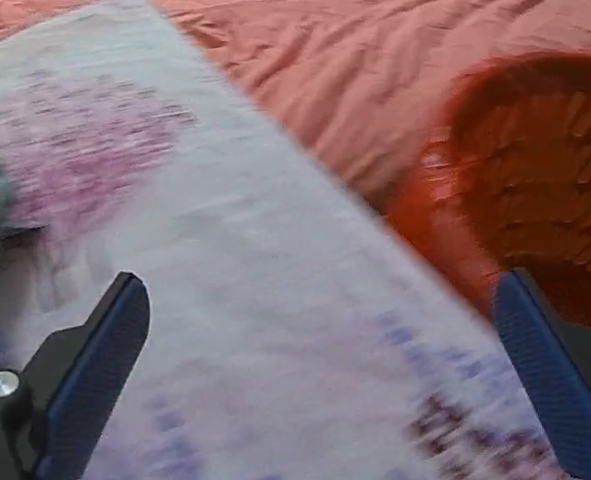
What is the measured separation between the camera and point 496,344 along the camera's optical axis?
178mm

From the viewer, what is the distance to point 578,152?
1.194 ft

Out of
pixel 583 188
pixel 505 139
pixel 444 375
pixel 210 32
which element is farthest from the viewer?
pixel 210 32

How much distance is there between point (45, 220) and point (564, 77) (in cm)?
34.9

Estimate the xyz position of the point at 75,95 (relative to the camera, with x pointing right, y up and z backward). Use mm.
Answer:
(-145, 89, -300)

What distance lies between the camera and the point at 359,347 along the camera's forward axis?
18.4cm

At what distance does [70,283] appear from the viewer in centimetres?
20.9

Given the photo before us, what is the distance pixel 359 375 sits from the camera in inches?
6.96

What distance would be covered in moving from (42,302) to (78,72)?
0.189 metres

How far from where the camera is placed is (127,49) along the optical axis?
33.6 centimetres

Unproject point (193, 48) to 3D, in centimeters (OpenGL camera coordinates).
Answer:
(-7.2, 13.0, -33.0)

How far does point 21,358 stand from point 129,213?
86 millimetres

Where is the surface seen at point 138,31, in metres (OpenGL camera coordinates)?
(-0.124, 0.156, -0.353)

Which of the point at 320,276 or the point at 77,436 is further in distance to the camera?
the point at 320,276

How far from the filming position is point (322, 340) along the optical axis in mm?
187

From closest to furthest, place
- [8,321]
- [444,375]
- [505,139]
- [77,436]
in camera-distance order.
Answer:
[77,436]
[444,375]
[8,321]
[505,139]

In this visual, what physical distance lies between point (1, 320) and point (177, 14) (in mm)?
862

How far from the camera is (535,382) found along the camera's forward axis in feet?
0.281

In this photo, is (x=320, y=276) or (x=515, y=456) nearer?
(x=515, y=456)

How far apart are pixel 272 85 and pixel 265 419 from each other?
24.19 inches

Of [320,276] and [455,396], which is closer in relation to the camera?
[455,396]

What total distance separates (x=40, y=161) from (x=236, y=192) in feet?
0.400

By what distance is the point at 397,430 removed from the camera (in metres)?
0.163
